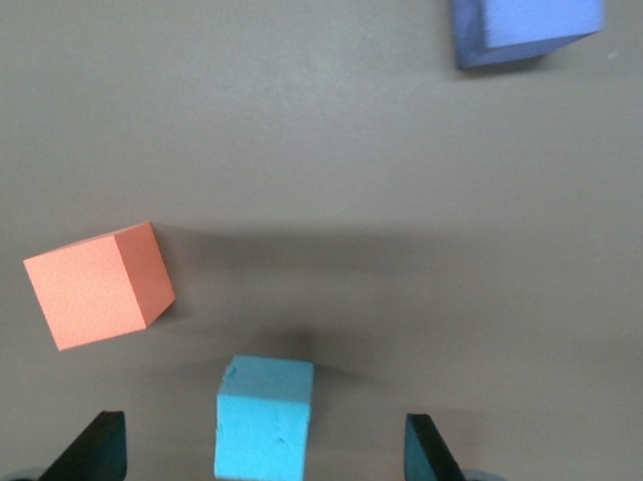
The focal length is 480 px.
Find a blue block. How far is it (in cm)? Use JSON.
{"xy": [522, 1], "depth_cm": 24.4}
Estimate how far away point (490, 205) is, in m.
0.324
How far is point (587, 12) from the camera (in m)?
0.243
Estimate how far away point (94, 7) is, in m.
0.308
